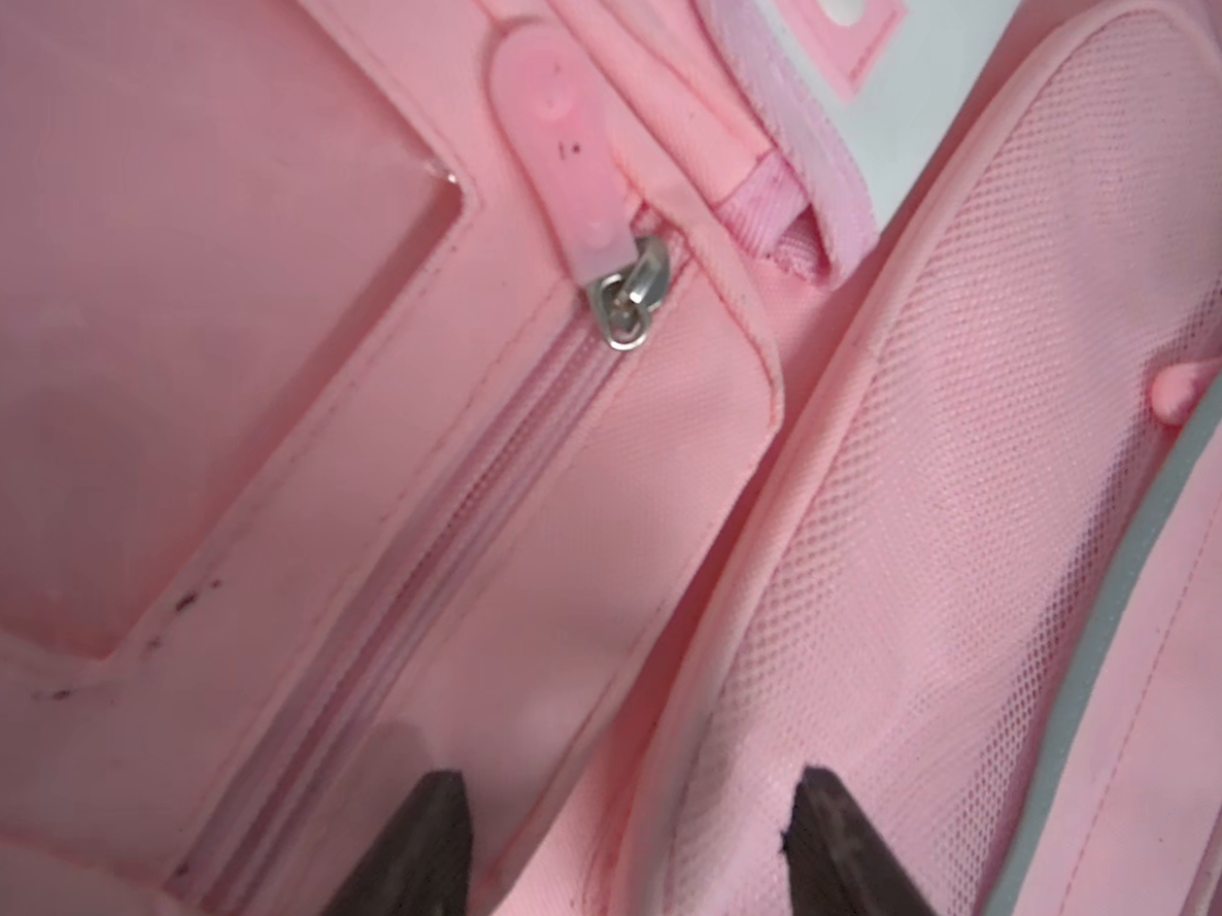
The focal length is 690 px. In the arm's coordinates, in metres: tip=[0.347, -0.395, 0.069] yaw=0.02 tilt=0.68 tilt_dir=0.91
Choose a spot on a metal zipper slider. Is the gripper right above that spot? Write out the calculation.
Metal zipper slider: pixel (547, 101)
Where the gripper would land: (612, 789)
Offset right in the picture: about -0.013 m
Offset up in the picture: about 0.088 m
Picture right, in the arm's axes = (cos(yaw), sin(yaw)) = (cos(0.02), sin(0.02)) = (1.000, 0.020)
Picture up, in the arm's axes = (-sin(yaw), cos(yaw)) = (-0.020, 1.000)
Move = offset right * picture right + offset up * picture up = -0.013 * (1.000, 0.020) + 0.088 * (-0.020, 1.000) = (-0.015, 0.088) m
Target = tip + move = (0.347, -0.395) + (-0.015, 0.088) = (0.332, -0.307) m
Distance to move = sqrt((-0.015)^2 + 0.088^2) = 0.089 m
Lined up (within 0.02 m)? 0.089 >= 0.02, so no
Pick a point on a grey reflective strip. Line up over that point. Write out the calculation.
Grey reflective strip: pixel (1124, 569)
Where the gripper would land: (612, 789)
Offset right in the picture: about 0.119 m
Offset up in the picture: about 0.021 m
Picture right, in the arm's axes = (cos(yaw), sin(yaw)) = (cos(0.02), sin(0.02)) = (1.000, 0.020)
Picture up, in the arm's axes = (-sin(yaw), cos(yaw)) = (-0.020, 1.000)
Move = offset right * picture right + offset up * picture up = 0.119 * (1.000, 0.020) + 0.021 * (-0.020, 1.000) = (0.119, 0.023) m
Target = tip + move = (0.347, -0.395) + (0.119, 0.023) = (0.466, -0.372) m
Distance to move = sqrt(0.119^2 + 0.023^2) = 0.121 m
Already lined up (within 0.02 m)? 0.121 >= 0.02, so no
